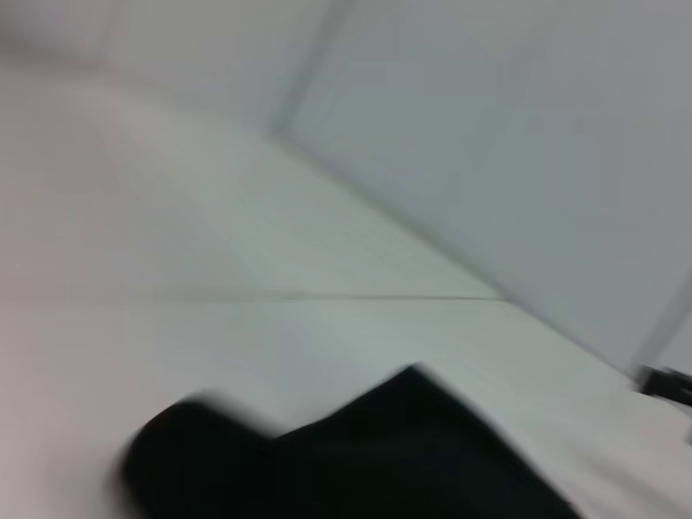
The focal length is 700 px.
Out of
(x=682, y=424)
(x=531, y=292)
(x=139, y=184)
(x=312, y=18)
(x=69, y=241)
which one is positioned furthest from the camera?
(x=312, y=18)

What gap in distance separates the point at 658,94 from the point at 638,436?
46.3 cm

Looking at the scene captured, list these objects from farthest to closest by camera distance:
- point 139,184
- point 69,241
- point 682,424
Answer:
point 682,424 → point 139,184 → point 69,241

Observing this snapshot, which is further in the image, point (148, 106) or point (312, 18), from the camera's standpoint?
point (312, 18)

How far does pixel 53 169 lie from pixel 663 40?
2.557ft

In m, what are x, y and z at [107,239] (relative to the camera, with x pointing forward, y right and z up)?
(0.510, -0.173, 0.015)

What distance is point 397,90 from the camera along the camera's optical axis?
1.18m

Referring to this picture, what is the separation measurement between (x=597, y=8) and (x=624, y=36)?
2.36 inches

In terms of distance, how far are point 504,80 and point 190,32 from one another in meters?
0.47

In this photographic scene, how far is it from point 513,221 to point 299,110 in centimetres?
46.0

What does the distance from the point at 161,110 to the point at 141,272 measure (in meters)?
0.48

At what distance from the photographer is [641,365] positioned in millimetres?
924

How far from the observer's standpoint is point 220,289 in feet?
1.75

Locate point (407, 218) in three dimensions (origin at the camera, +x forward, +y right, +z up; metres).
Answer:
(1.126, 0.099, 0.066)

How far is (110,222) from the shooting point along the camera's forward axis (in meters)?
0.54

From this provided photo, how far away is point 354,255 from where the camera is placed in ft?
2.61

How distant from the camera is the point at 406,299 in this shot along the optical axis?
75.5cm

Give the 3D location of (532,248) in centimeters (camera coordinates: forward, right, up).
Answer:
(102.5, 27.2, 1.6)

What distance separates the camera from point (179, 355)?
1.389ft

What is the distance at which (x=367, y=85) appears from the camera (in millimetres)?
1218

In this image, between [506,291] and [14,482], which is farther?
[506,291]

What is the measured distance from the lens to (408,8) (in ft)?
3.86

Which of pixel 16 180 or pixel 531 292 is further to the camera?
pixel 531 292
